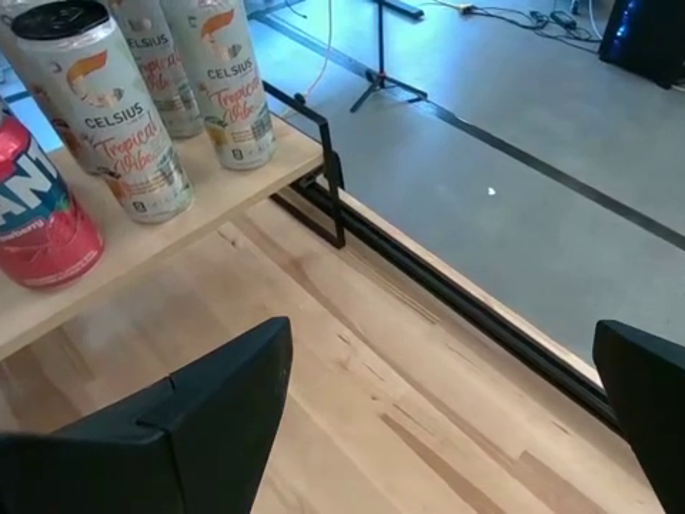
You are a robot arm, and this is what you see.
### Toward the red can at 13,209: must the silver can at 179,100 shift left or right in the frame?
left

### The red can at 13,209 stays put while the silver can at 179,100 is moved to it. Is that move closer to the camera or farther from the camera?
closer

### Horizontally in the photo, is the path from the white can at 207,22 to the red can at 13,209 to the right or to the left?
left

### Say the robot moves its gripper 100 mm forward in the direction it's pointing. Would the fingertips end up past where they'd be level with the white can at 207,22? Reply YES or NO.
NO

### Using the red can at 13,209 as the anchor, which vertical direction in the image is the silver can at 179,100? Answer up or down.
up

### Which way, up or down in the image, would the silver can at 179,100 have to slide to end up at the white can at 207,22?
up

